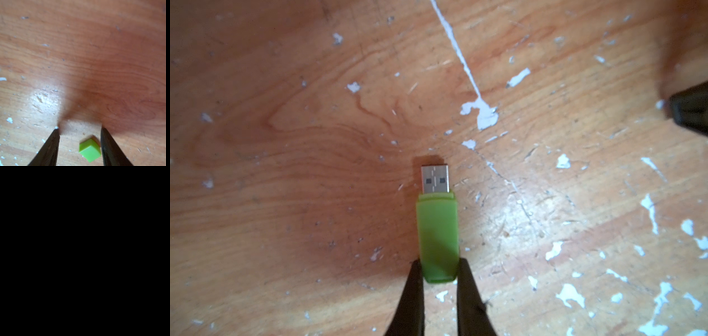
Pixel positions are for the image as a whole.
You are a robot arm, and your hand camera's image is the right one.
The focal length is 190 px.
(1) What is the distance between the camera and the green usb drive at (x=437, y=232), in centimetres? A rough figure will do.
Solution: approximately 9cm
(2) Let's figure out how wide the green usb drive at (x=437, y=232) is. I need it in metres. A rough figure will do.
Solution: approximately 0.02m
